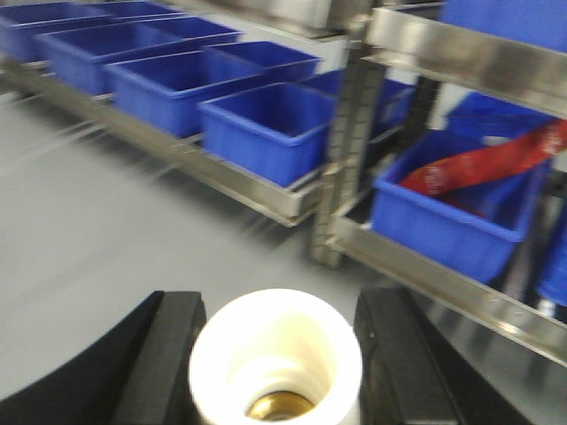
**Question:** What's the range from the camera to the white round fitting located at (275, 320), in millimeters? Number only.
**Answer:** 117

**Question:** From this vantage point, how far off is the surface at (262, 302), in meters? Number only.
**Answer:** 0.11

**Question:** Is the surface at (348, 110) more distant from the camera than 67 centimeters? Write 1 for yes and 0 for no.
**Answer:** 1

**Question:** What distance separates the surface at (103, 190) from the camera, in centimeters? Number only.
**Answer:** 175

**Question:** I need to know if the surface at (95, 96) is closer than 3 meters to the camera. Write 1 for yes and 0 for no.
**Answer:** 1

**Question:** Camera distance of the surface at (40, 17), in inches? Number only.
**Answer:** 73

